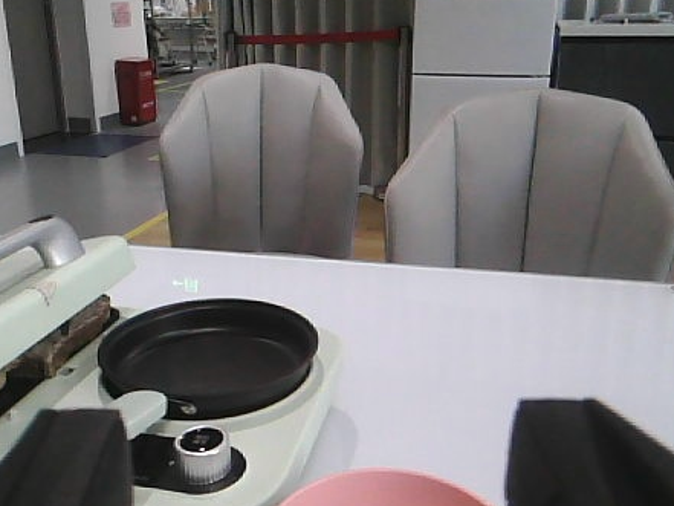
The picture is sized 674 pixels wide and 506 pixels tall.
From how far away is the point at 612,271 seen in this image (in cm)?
128.0

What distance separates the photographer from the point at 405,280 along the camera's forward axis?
2.971 feet

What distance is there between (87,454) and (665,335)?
0.76m

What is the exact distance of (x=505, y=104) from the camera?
4.546 ft

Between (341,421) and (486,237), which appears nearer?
(341,421)

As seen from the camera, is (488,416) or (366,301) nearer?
(488,416)

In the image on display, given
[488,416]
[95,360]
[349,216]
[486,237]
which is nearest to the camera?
[95,360]

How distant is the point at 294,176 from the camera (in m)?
1.87

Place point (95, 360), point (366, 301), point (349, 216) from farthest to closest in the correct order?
point (349, 216)
point (366, 301)
point (95, 360)

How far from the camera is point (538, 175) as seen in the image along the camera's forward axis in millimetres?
1362

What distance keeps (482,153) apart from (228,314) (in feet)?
2.80

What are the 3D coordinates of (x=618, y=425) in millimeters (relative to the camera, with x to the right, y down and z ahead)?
(34, 21, 92)

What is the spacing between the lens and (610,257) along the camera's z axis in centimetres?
128.2

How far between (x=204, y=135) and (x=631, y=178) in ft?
3.29

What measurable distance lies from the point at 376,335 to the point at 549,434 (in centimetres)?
66.6

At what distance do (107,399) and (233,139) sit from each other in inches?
55.18

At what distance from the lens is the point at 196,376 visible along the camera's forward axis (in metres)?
0.55

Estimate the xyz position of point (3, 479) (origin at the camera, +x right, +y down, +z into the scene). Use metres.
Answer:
(-0.037, 0.025, 0.083)

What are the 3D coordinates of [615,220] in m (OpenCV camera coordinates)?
(0.458, -0.053, 1.273)

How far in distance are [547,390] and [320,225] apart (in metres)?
1.23

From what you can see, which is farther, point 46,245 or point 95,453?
point 46,245

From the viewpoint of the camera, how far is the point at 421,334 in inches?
30.00

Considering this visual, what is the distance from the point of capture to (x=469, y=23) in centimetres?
321.9
